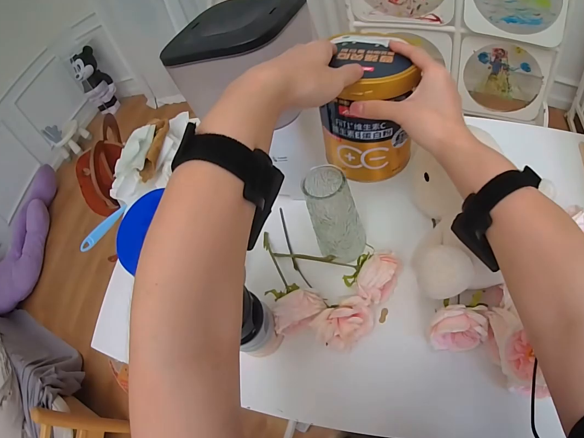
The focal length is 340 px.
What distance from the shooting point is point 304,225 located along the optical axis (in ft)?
1.858

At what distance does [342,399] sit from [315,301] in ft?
0.451

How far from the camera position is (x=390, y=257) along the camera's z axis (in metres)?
0.438

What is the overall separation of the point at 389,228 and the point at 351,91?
0.244m

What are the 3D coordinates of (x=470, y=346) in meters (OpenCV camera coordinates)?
(0.231, 0.168, 0.373)

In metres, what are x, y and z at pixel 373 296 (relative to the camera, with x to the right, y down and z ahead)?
(0.106, 0.102, 0.425)

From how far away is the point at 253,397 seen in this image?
435 mm

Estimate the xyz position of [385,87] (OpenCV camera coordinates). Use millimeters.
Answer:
(93, -140, 324)

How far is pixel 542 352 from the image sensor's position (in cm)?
18.4

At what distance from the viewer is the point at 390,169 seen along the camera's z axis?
1.486 feet

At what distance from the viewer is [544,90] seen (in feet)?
3.861

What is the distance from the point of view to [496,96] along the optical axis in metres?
1.398

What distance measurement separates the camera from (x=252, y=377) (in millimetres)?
450

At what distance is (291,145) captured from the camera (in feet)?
1.633
